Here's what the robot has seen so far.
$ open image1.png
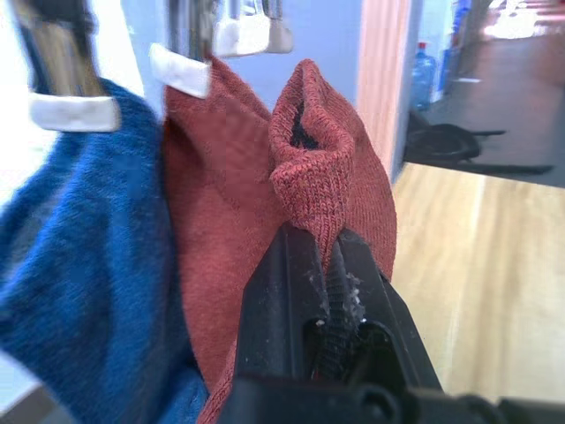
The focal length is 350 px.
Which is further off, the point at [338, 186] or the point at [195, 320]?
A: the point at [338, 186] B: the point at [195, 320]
B

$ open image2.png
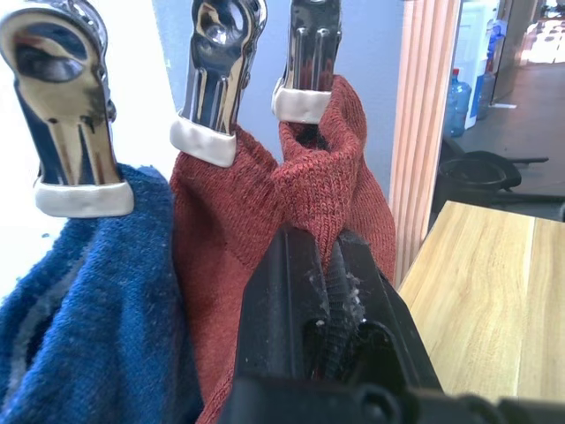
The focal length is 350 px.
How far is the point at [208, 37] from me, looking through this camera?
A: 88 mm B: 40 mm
A

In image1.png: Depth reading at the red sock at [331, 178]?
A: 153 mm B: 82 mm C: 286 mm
B

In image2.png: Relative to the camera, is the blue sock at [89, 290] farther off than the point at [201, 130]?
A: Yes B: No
B

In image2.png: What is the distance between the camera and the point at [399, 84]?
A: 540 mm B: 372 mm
B

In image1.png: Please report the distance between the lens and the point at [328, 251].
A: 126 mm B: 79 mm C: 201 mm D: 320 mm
B

